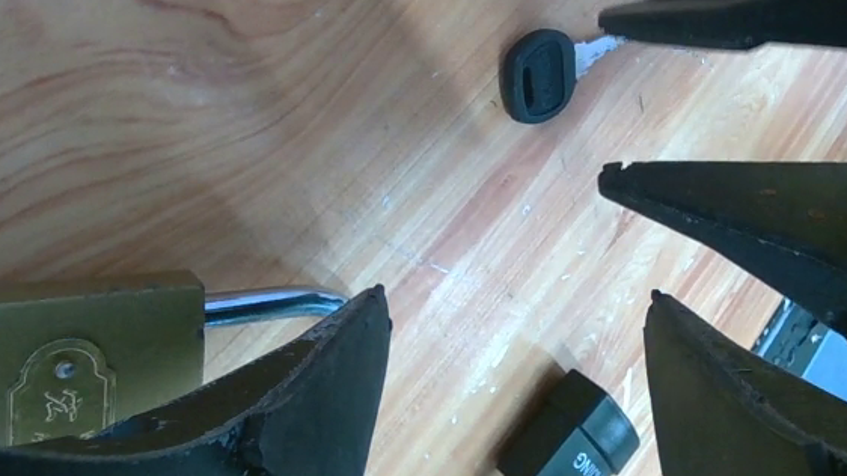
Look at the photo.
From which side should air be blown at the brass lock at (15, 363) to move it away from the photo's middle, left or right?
right

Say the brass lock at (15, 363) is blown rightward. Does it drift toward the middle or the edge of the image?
the middle

